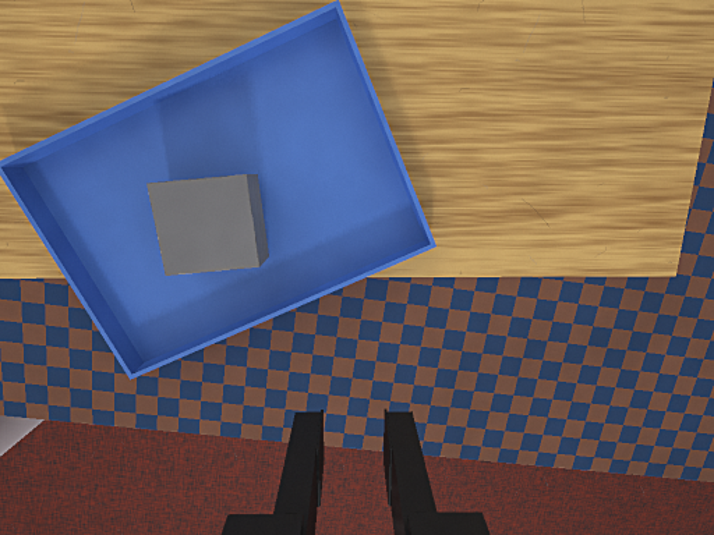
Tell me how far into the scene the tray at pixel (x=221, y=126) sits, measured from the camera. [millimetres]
~262 millimetres
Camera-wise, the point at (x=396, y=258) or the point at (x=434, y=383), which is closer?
The point at (x=396, y=258)
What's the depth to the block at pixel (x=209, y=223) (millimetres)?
~242 millimetres
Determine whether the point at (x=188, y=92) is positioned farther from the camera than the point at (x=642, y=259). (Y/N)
N
